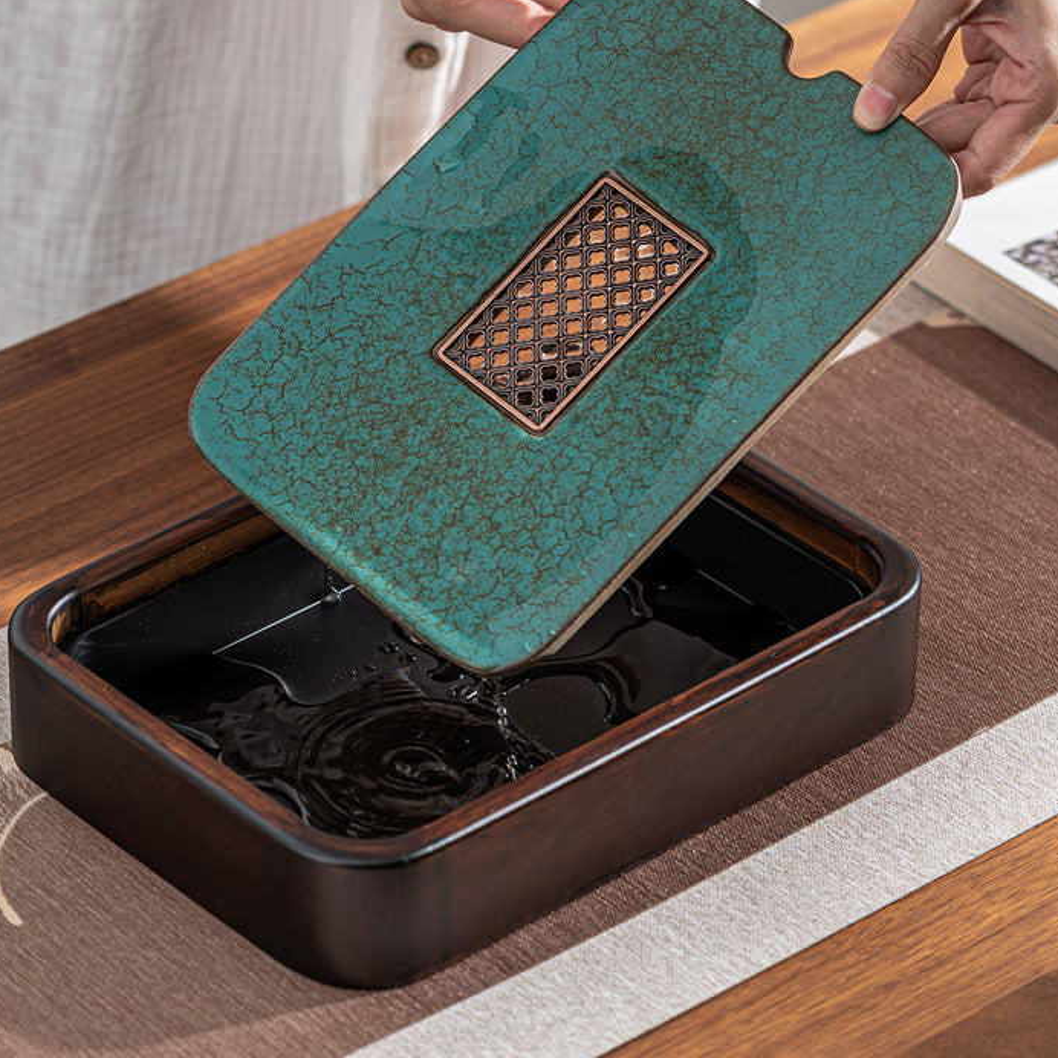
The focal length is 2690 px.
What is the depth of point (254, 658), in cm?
93.3
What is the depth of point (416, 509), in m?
0.85
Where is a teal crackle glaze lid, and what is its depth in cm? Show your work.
Location: (571, 315)
Edge pixels: (314, 548), (846, 77)
Apparent size = √((846 - 314)² + (548 - 77)²) = 711 px
Real size ≈ 23.0 cm
Distance = focal length × real size / apparent size = 2690 × 23.0 / 711 = 87.0 cm
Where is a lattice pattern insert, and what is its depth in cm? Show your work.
Location: (572, 303)
Edge pixels: (477, 389), (664, 214)
Apparent size = √((664 - 477)² + (389 - 214)²) = 256 px
Real size ≈ 8.3 cm
Distance = focal length × real size / apparent size = 2690 × 8.3 / 256 = 87.2 cm
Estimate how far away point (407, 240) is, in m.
0.90
